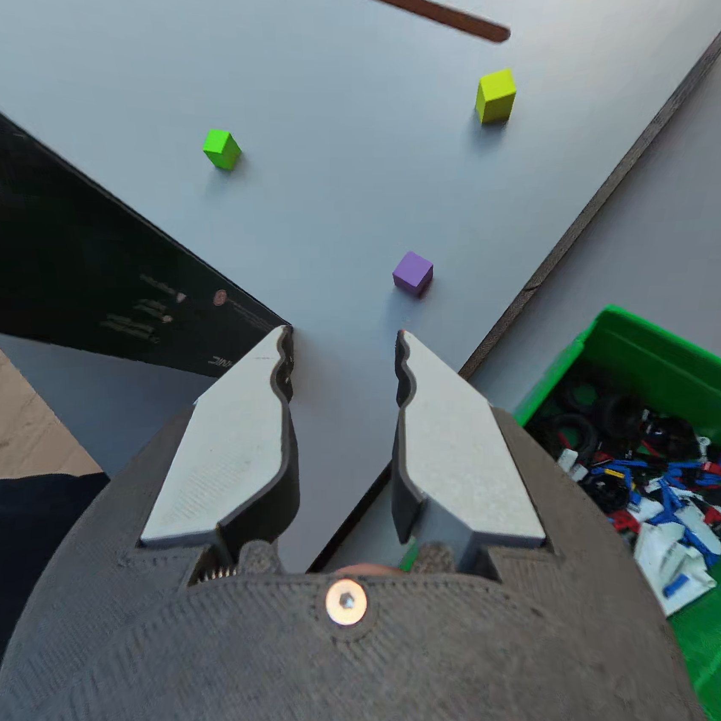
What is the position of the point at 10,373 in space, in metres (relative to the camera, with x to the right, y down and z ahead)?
(-1.491, 0.056, 1.381)

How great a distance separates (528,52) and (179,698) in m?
0.488

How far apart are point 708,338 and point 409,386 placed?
0.374 meters

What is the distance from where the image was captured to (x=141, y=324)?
0.542ft

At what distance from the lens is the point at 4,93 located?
486 mm

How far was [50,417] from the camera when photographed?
130.4 centimetres

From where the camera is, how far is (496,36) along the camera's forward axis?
35.3 cm

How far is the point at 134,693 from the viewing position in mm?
39

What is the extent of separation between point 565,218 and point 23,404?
1907 millimetres

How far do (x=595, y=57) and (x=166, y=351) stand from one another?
0.446 meters

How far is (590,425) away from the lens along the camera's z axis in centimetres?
30.6

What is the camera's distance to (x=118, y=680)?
4.0 cm

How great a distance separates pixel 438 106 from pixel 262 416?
38.9 centimetres

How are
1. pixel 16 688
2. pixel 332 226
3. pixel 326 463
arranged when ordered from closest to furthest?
pixel 16 688
pixel 326 463
pixel 332 226

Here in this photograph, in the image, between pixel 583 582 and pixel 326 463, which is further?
pixel 326 463

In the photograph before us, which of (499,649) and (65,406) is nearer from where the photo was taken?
(499,649)

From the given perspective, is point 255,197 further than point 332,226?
Yes

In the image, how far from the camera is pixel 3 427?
1.346 metres

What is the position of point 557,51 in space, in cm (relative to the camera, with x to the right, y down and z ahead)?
(18.3, -29.0, 33.8)

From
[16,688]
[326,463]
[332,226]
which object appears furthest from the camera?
[332,226]

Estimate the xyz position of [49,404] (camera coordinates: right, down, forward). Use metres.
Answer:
(-0.360, 0.051, 0.377)

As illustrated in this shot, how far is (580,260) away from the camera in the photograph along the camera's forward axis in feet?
1.173

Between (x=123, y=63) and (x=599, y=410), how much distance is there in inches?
27.39
